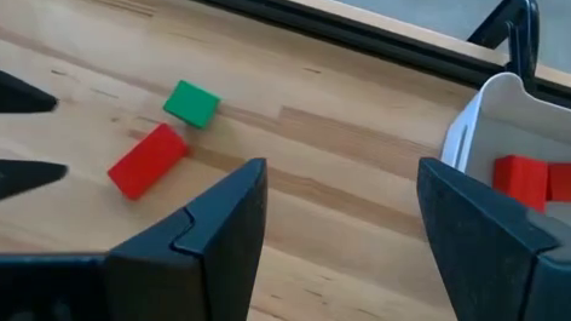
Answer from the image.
how far away is the white bin seen at x=508, y=124 from the camera in this shot
In centimetres, please.
34.3 centimetres
Edge to edge, how wide is the red block seen at x=159, y=152? In centimetres, please.
3.3 centimetres
the small green block seen at x=190, y=104, width
In centimetres, please.
3.9 centimetres
How long is the red block seen at x=159, y=152 in actual size? In centimetres, please.
6.3 centimetres
